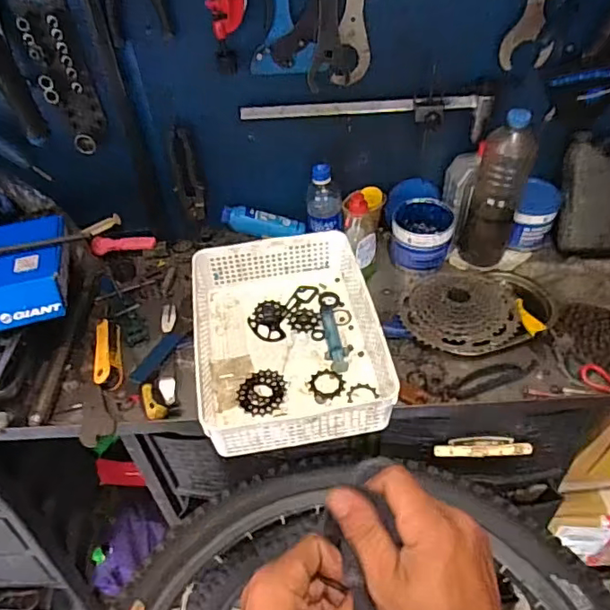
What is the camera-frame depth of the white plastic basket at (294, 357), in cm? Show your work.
Edge pixels: (294, 235), (294, 447)
Physical size across the view ≈ 30.7 cm
Size in the image = 447 - 235 = 212 px
Focal length ≈ 540 px
Depth = focal length × physical size / size in the image = 540 × 30.7 / 212 = 78.2 cm
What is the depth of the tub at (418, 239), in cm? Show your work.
Edge pixels: (422, 198), (422, 271)
Physical size across the view ≈ 12.7 cm
Size in the image = 271 - 198 = 73 px
Depth = focal length × physical size / size in the image = 540 × 12.7 / 73 = 93.9 cm
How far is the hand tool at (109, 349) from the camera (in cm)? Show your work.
Edge pixels: (107, 318), (107, 389)
Physical size across the view ≈ 11.1 cm
Size in the image = 389 - 318 = 71 px
Depth = focal length × physical size / size in the image = 540 × 11.1 / 71 = 84.4 cm
